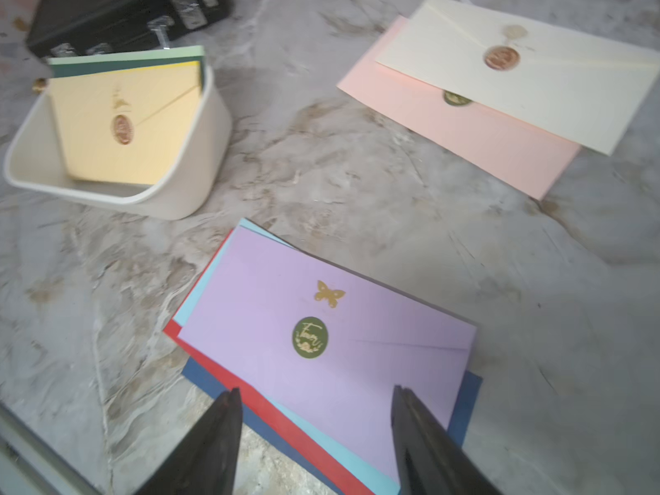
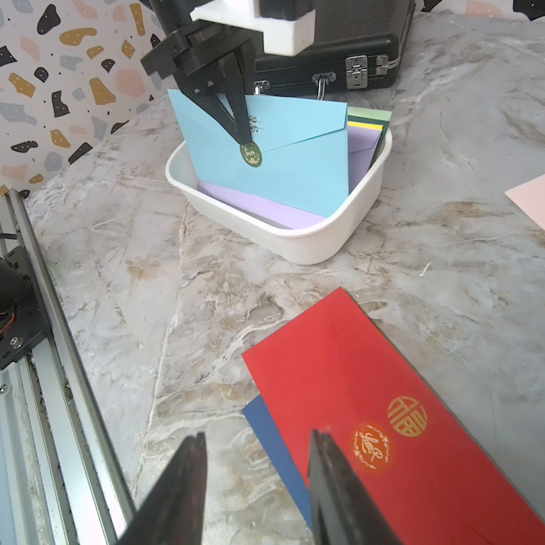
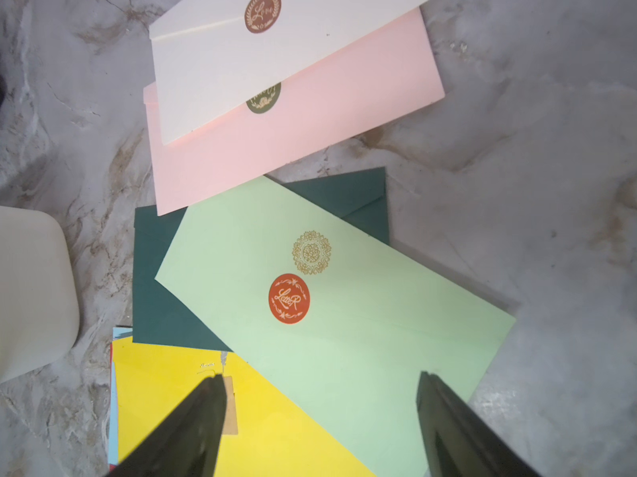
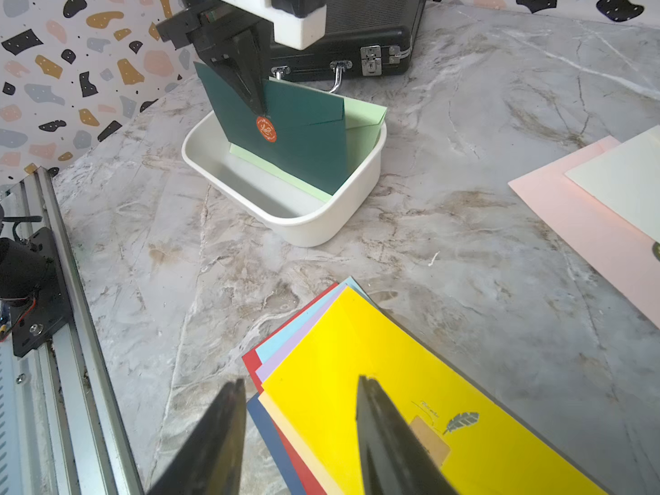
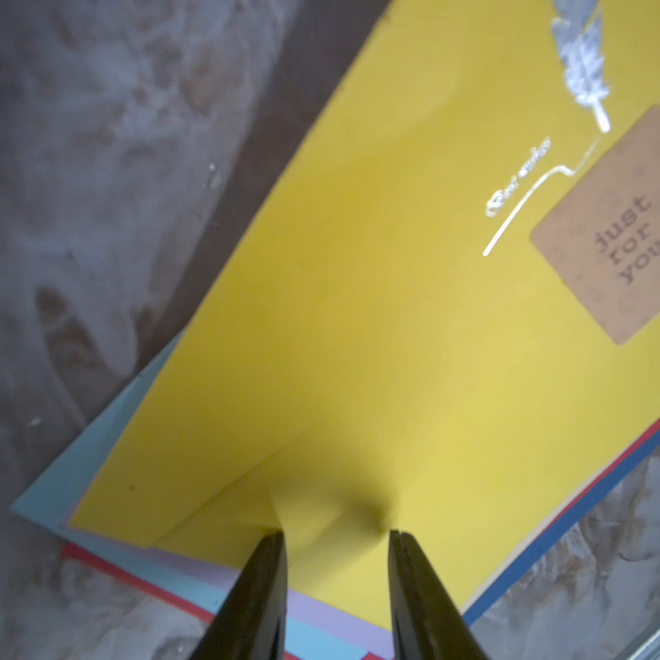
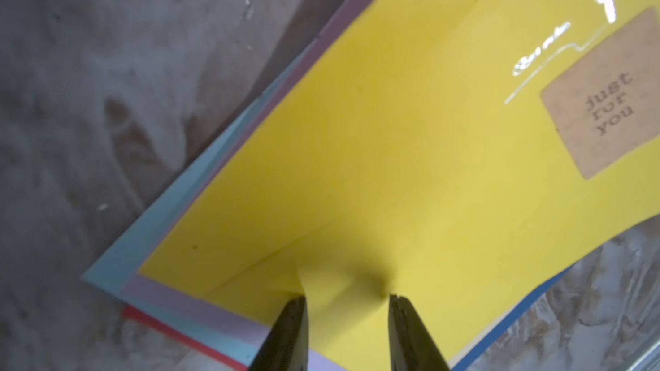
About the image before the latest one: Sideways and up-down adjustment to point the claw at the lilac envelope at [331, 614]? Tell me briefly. 0.2 cm left and 2.3 cm down, roughly.
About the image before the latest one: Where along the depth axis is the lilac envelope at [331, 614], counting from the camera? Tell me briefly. Close to 10.4 cm.
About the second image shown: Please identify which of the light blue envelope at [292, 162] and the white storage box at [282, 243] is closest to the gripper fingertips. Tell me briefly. The closer one is the white storage box.
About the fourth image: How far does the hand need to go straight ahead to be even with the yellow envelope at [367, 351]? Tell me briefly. About 11.5 cm.
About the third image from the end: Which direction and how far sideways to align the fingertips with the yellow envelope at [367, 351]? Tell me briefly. For the yellow envelope at [367, 351]: 5.2 cm right.
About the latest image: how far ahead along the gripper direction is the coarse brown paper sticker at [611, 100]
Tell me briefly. 2.1 cm in the pointing direction.
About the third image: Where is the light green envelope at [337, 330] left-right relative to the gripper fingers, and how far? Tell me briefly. My estimate is 0.9 cm right.
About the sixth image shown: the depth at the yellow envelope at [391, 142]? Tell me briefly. It's about 7.8 cm away.
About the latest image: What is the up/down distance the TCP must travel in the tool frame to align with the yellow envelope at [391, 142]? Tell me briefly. Looks like 5.3 cm up.
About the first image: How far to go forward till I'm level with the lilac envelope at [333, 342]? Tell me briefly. It's 10.4 cm.
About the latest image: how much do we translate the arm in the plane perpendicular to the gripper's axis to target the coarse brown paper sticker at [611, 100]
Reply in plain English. 7.6 cm right and 5.9 cm up to line up with the coarse brown paper sticker at [611, 100].
